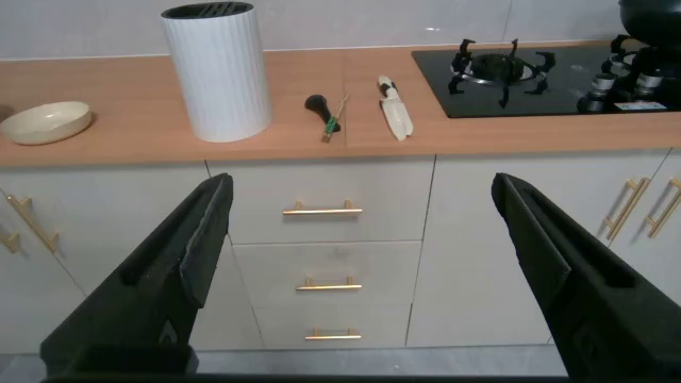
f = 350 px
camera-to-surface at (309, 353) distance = 101.5 centimeters
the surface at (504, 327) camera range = 89.3 centimeters
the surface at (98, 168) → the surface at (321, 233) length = 40.0 centimeters
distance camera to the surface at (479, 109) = 63.9 centimeters
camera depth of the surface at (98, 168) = 58.1 centimeters
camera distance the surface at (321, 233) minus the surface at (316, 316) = -17.6 centimeters
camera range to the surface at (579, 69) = 78.8 centimeters
